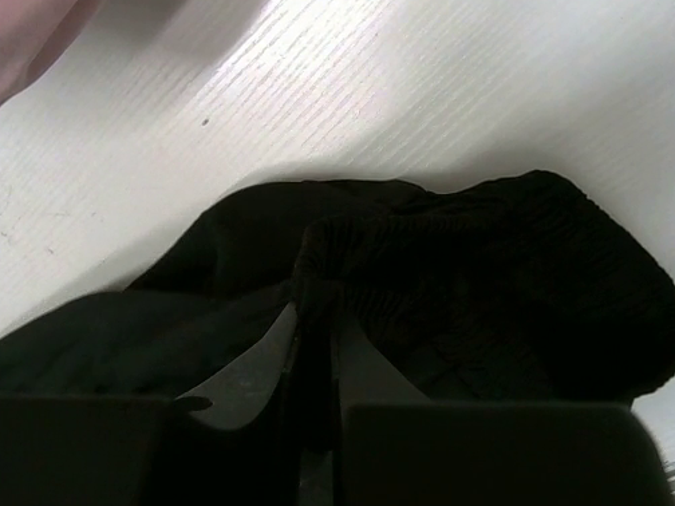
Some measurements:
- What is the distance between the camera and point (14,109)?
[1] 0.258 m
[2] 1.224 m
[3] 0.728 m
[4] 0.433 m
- 1
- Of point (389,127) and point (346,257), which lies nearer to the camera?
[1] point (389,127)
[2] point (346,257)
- 2
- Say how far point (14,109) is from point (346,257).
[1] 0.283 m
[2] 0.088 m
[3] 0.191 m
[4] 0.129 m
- 3
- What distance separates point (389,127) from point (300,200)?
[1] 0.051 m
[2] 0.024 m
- 1
